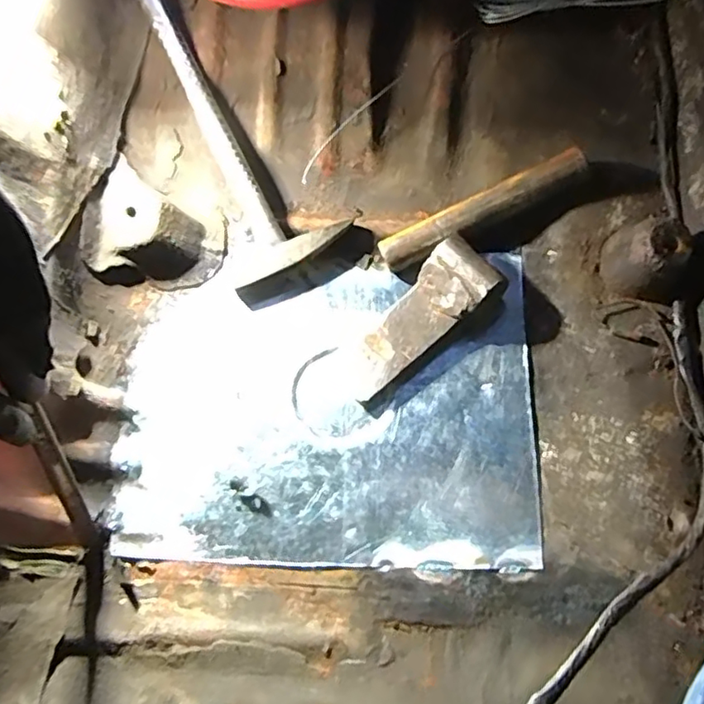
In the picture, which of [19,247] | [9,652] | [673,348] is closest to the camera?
[19,247]

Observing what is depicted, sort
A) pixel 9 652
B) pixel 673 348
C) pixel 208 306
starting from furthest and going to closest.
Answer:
pixel 208 306 → pixel 673 348 → pixel 9 652

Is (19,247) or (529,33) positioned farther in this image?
(529,33)

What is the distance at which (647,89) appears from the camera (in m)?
0.555

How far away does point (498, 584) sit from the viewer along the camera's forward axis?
43.1cm

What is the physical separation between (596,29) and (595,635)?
21.03 inches

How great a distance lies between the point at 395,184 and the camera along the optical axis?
0.567 meters

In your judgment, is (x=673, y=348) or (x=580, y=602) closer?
(x=580, y=602)

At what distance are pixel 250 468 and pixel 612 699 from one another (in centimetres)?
29.6

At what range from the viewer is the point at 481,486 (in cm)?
46.1

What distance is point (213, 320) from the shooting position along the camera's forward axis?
52.2 cm

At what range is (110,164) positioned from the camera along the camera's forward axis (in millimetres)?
514

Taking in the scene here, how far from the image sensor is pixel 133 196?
1.709 feet

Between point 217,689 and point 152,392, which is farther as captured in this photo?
point 152,392

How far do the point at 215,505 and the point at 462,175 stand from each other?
1.187 feet

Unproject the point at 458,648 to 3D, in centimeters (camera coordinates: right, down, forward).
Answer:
(7.4, 20.6, 41.4)

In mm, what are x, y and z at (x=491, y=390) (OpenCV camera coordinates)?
(115, 31, 491)

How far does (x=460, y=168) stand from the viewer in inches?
22.08

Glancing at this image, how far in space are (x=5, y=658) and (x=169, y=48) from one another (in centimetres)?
48.5

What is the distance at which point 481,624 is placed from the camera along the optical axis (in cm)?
42.1

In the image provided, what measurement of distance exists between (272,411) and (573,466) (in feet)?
0.795

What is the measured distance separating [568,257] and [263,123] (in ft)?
0.979

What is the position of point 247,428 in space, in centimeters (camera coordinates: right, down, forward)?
(-8.5, 6.2, 49.5)
